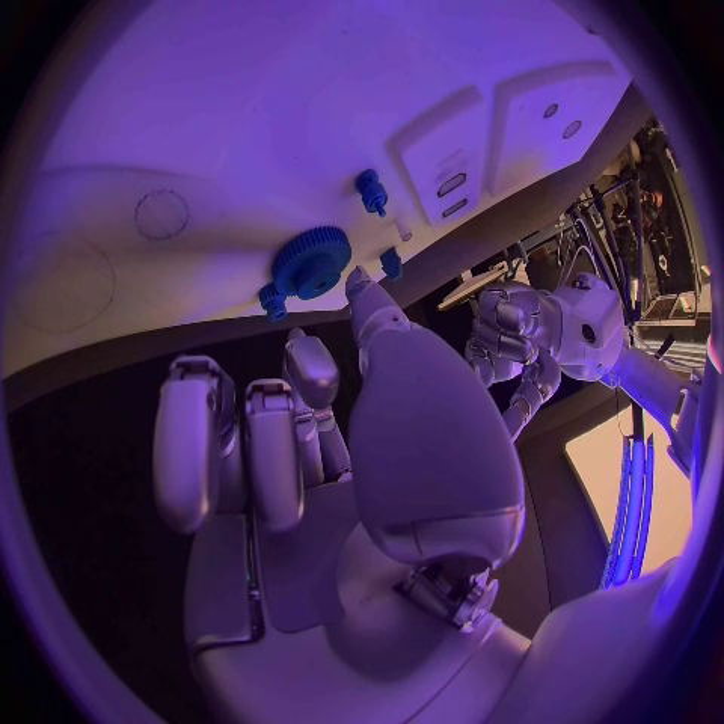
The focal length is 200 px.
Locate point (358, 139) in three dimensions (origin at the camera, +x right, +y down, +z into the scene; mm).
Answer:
(1, -79, 70)

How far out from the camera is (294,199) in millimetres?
88

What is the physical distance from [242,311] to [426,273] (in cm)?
32.9

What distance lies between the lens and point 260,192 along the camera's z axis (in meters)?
0.073

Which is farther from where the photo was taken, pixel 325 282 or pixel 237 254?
pixel 325 282

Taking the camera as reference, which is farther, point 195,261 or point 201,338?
point 201,338

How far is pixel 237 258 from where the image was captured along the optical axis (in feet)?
0.337

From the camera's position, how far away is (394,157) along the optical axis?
0.086 meters

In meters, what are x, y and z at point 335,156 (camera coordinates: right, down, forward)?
(-0.010, -0.075, 0.074)

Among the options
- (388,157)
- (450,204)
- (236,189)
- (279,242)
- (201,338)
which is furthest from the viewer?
(201,338)

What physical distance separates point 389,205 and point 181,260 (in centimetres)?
13.2

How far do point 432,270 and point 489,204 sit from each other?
193 millimetres

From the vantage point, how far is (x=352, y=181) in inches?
3.67

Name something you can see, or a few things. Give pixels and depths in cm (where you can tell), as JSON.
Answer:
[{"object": "gear", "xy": [312, 261], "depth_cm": 12.7}, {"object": "board", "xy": [227, 138]}]

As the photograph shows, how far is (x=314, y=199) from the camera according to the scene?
3.71 inches

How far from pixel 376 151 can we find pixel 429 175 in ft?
0.132

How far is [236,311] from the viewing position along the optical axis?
0.504 ft

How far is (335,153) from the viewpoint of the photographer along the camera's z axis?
0.238ft
